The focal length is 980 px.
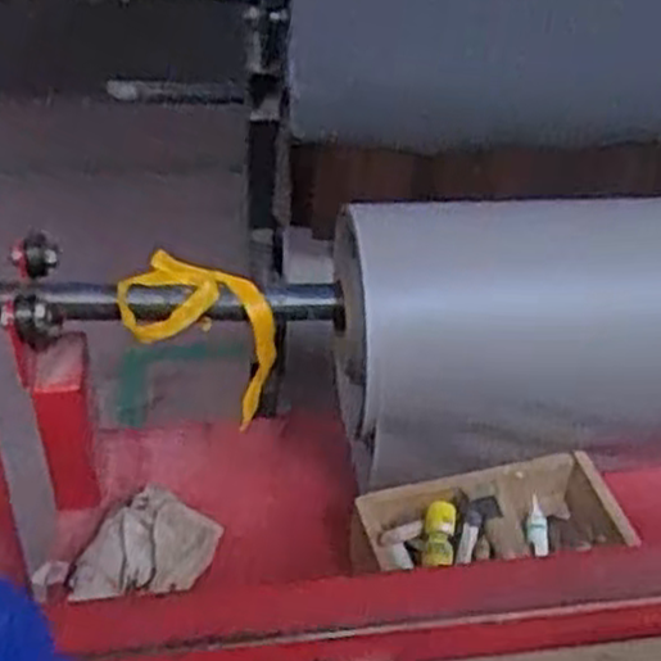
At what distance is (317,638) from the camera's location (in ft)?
1.75

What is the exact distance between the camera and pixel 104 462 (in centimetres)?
98.8

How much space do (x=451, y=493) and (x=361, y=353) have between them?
0.487ft

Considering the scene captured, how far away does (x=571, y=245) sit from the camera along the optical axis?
0.82 meters

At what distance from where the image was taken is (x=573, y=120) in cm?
94.0

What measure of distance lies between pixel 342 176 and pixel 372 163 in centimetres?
6.7

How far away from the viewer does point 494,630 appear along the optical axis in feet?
1.80

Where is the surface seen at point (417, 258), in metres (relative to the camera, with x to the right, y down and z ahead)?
(0.075, -0.061, 0.832)

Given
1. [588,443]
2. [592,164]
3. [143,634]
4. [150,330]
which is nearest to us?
[143,634]

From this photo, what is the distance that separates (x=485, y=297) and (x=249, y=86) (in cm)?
43.2

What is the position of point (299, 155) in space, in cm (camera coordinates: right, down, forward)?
(-4.1, -23.9, 134.6)

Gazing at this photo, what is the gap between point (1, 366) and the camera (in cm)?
80.7

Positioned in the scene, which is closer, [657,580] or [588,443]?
[657,580]

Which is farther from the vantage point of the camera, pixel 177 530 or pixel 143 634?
pixel 177 530

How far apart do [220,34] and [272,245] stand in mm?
477

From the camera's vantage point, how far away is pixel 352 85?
1.00 metres

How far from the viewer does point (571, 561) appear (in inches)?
22.37

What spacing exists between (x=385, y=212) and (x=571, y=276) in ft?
0.55

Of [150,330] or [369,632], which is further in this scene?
[150,330]

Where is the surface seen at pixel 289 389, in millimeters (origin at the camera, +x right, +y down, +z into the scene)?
(-39, 57, 949)

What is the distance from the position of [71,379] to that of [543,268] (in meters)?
0.41

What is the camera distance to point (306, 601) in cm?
53.8

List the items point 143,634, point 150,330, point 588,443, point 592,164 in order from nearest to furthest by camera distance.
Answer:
point 143,634
point 150,330
point 588,443
point 592,164
